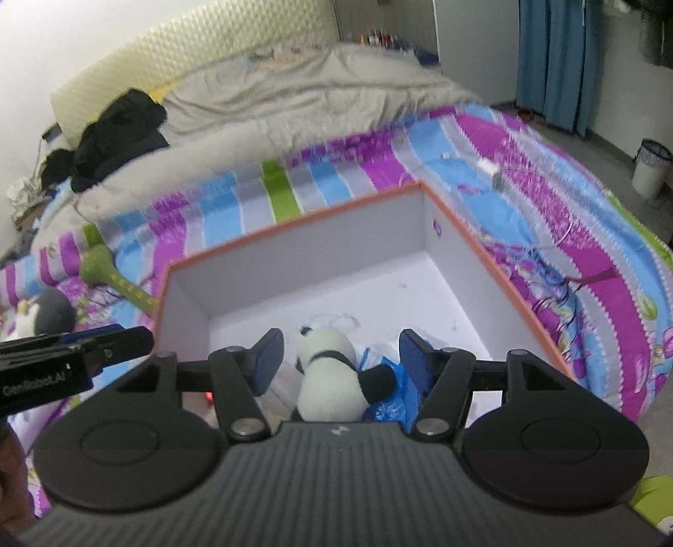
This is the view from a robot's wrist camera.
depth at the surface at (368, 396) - 0.224 meters
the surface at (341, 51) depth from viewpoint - 0.948 meters
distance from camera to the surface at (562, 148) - 1.435 meters
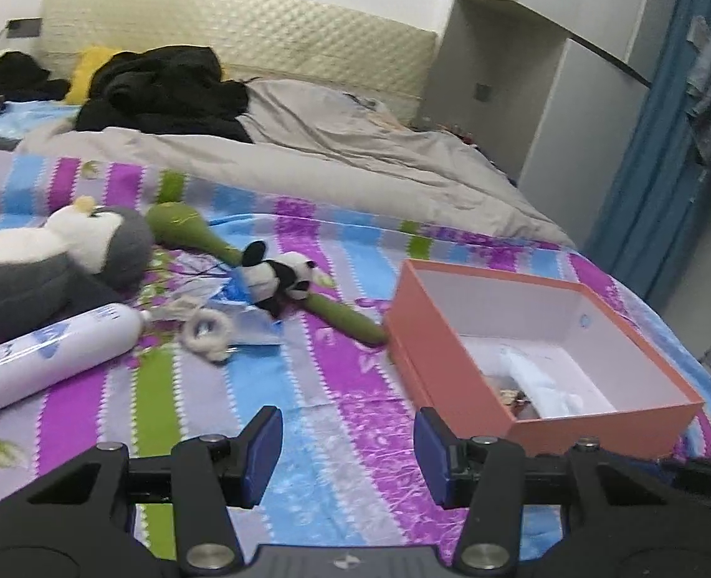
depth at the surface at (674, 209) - 1.994 meters
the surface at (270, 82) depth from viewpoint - 1.252 meters
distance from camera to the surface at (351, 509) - 0.381 meters
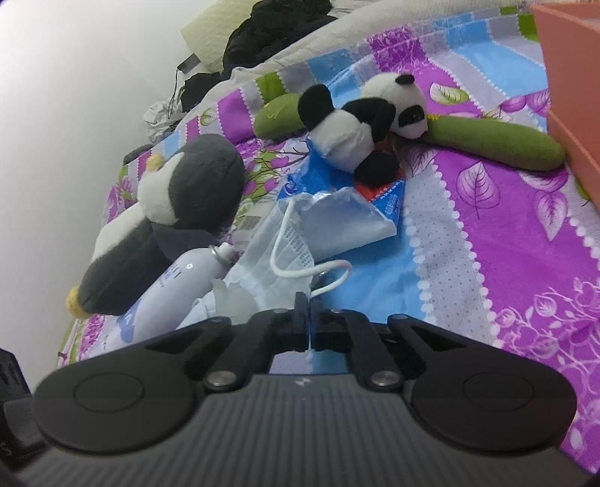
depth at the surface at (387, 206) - 0.195 meters
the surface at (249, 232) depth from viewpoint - 0.226 meters
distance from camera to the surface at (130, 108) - 1.411 meters
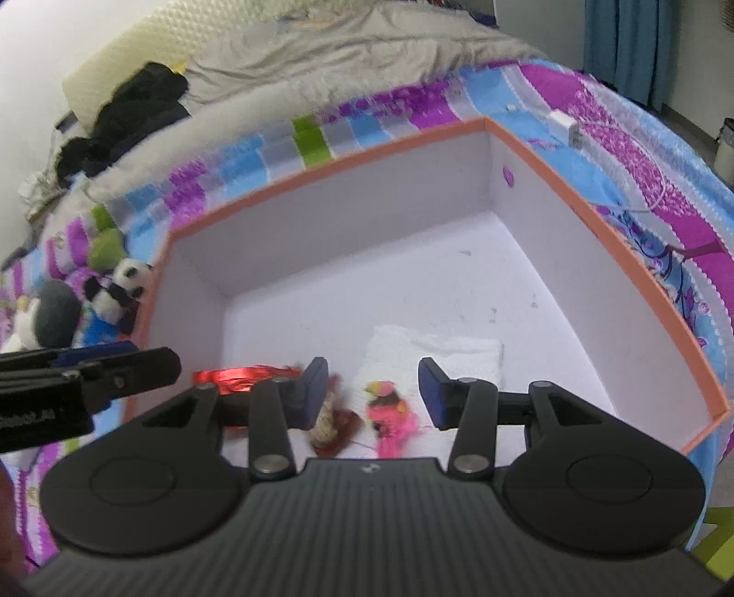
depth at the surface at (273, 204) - 0.302 meters
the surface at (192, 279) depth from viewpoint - 0.316 meters
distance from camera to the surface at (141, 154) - 0.595 meters
